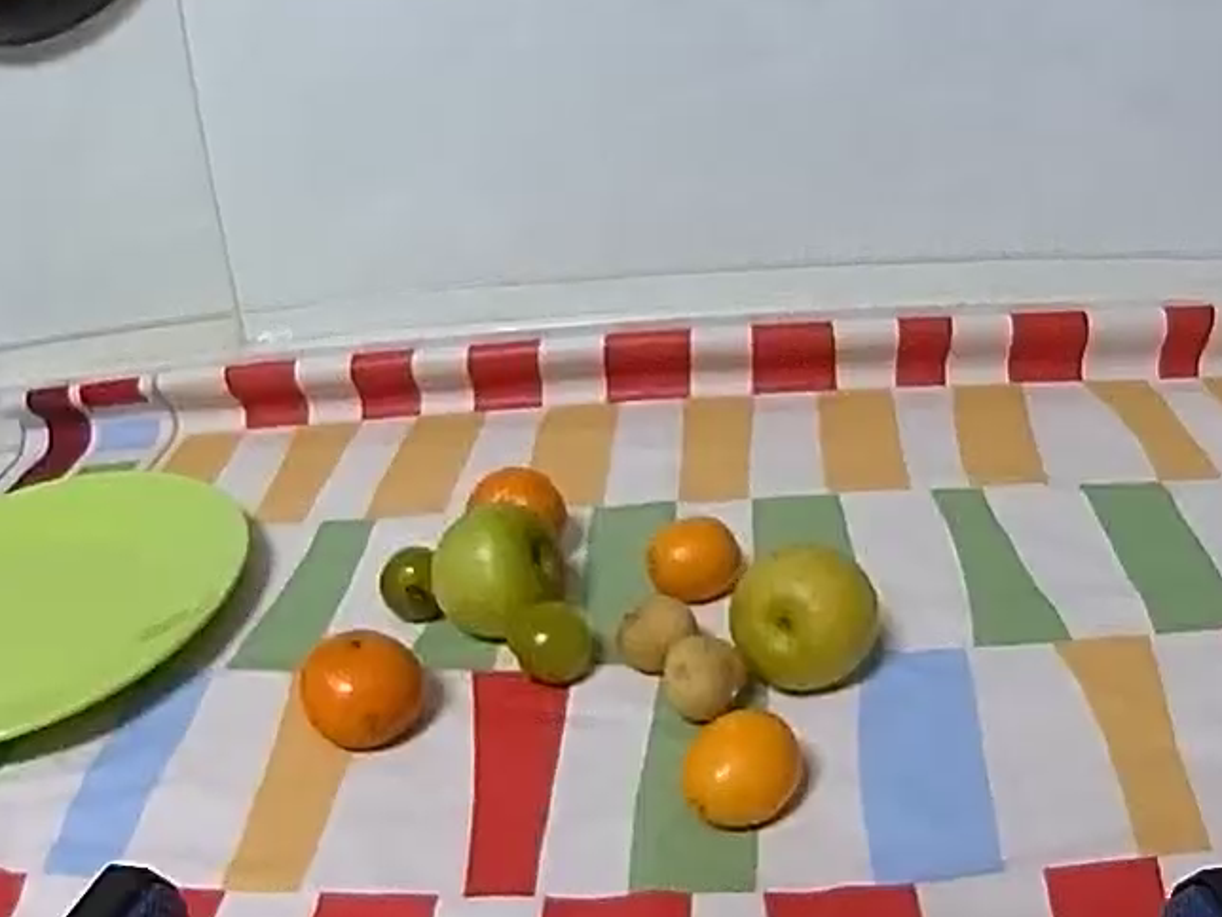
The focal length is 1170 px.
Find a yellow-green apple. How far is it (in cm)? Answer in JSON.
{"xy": [805, 617], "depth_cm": 37.5}
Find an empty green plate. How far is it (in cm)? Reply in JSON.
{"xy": [27, 612], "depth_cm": 46.4}
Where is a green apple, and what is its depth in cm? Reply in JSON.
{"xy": [501, 570], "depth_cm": 41.2}
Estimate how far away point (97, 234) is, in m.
0.59
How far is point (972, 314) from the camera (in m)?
0.58
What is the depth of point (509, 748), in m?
0.38
